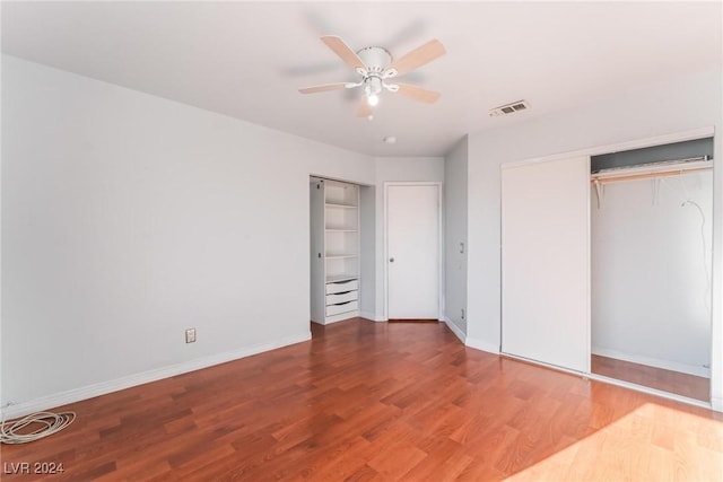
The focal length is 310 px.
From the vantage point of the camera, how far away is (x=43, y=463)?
5.76 feet

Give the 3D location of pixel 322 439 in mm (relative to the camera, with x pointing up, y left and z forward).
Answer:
(-1237, 243, 1959)

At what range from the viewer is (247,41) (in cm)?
194

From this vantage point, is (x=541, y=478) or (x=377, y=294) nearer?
(x=541, y=478)

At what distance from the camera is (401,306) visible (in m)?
4.78

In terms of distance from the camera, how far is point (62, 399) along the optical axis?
91.5 inches

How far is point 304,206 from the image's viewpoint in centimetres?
389

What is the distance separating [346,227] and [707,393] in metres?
4.23

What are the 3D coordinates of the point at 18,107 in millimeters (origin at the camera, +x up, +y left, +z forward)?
(918, 2361, 2168)

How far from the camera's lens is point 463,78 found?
2.38 m

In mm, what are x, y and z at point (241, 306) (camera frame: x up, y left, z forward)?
(-690, 1267, 3314)

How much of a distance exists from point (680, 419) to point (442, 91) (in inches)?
116

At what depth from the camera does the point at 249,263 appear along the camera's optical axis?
3.38m

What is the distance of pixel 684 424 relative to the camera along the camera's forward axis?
211 cm

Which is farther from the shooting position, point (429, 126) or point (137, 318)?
point (429, 126)

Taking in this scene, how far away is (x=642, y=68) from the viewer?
2256mm

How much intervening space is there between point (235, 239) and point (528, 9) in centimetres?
297

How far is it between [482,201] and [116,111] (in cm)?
355

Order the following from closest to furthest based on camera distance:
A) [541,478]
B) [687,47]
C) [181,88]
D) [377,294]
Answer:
[541,478]
[687,47]
[181,88]
[377,294]

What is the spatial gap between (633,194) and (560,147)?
0.92m

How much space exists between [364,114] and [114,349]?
2.75 meters

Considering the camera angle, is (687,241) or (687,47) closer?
(687,47)

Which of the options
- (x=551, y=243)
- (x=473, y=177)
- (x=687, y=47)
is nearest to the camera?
(x=687, y=47)
